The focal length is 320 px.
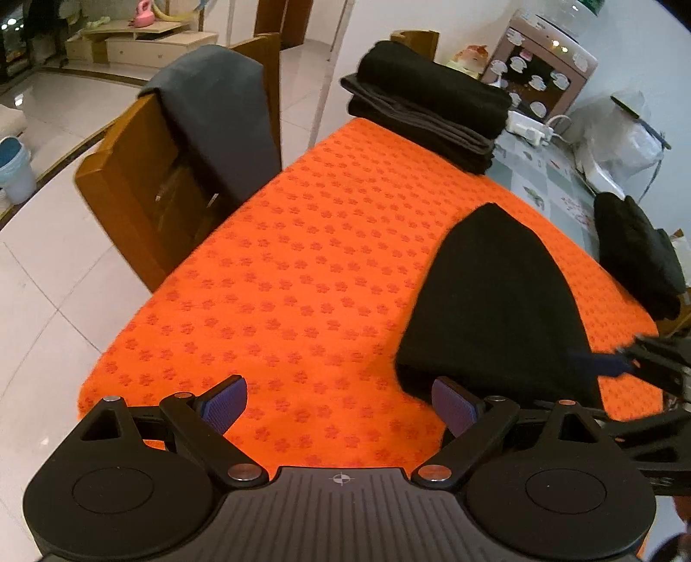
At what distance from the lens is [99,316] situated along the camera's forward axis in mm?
948

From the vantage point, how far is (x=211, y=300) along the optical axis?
275 mm

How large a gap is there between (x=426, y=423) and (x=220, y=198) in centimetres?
38.7

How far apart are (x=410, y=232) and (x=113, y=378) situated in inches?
13.86

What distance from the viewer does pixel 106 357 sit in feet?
0.726

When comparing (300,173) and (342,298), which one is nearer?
(342,298)

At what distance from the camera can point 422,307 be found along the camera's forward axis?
309 millimetres

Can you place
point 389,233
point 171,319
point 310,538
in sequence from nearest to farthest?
1. point 310,538
2. point 171,319
3. point 389,233

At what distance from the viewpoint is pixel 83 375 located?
2.722ft

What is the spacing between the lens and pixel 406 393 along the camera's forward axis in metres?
0.275

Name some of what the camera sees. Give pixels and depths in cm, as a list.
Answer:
- wooden chair [147,186]: 26.7 cm
- black garment [497,303]: 32.8 cm
- orange floral cloth [302,268]: 32.1 cm
- grey garment [220,121]: 33.2 cm

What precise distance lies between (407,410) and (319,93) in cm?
244.6

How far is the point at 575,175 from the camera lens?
2.365ft

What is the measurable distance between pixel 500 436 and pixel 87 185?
0.933ft

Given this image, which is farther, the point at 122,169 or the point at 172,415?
the point at 122,169

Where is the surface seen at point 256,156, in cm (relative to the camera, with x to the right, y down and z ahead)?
(-11.7, -19.8, 40.0)

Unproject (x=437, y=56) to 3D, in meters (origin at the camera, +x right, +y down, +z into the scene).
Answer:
(0.343, -0.880, 0.877)

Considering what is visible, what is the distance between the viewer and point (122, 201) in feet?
0.690
